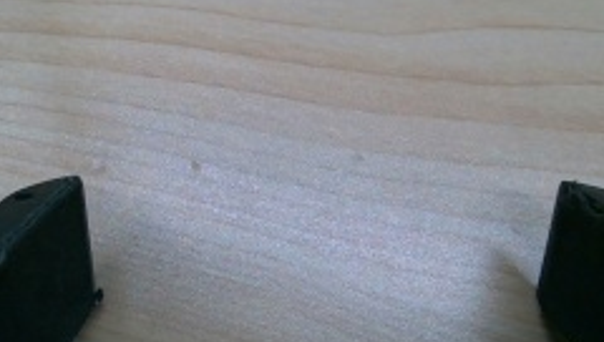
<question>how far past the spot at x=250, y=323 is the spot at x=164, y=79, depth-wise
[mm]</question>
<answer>25 mm behind.</answer>
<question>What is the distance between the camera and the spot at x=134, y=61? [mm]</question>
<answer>Its depth is about 123 mm.</answer>
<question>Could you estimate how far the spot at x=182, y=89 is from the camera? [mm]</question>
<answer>The camera is 120 mm from the spot at x=182, y=89.</answer>
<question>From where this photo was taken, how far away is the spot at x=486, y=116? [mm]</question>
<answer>Roughly 121 mm from the viewpoint.</answer>
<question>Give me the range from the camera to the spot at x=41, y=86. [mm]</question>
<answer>It's 118 mm away.</answer>
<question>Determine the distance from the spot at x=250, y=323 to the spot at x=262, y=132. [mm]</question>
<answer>Close to 40 mm.</answer>
